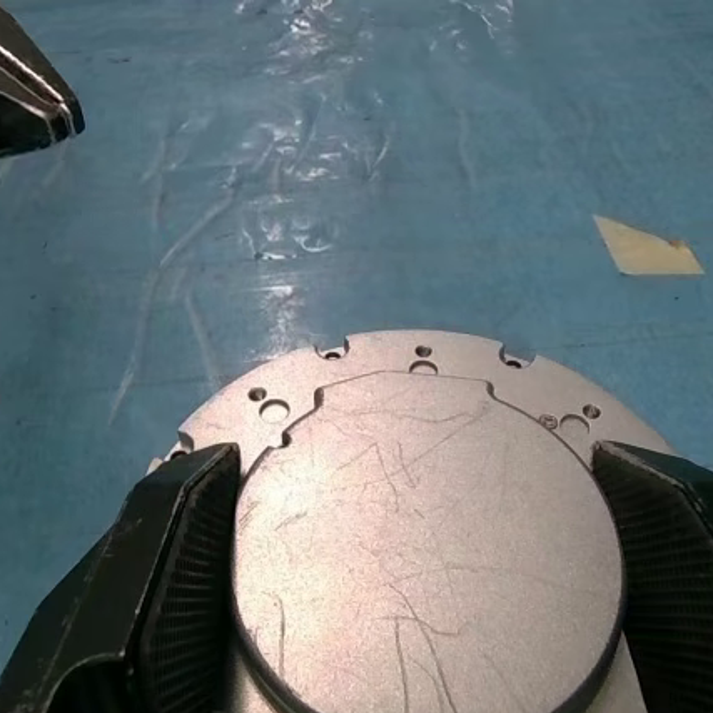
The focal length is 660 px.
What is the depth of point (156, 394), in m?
0.166
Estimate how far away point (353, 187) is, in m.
0.219
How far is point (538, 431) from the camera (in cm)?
9.9
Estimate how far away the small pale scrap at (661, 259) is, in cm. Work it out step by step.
Physical size ≈ 2.9 cm
Opposite edges: (604, 242), (702, 272)
Size in pixels = √((702 − 604)² + (272 − 242)²) = 102 px
Distance = focal length × physical size / size in pixels = 660 × 2.9 / 102 = 18.8 cm
